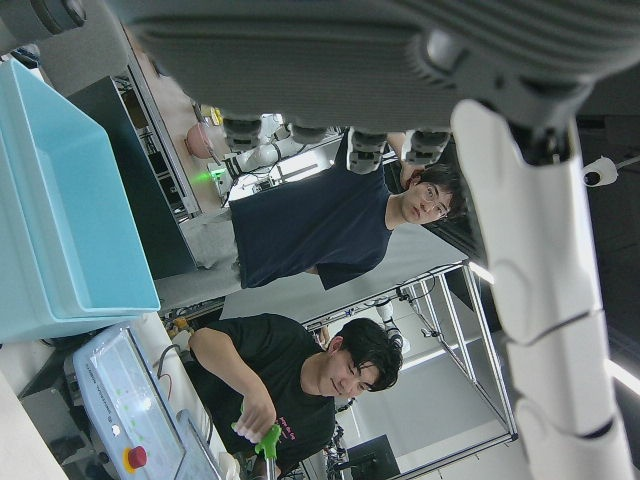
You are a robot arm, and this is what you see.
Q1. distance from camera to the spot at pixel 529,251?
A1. 15.3 centimetres

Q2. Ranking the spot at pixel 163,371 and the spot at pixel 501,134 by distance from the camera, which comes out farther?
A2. The spot at pixel 163,371

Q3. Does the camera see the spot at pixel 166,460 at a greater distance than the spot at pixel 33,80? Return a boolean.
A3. True

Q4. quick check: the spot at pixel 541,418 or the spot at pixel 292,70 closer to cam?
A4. The spot at pixel 292,70

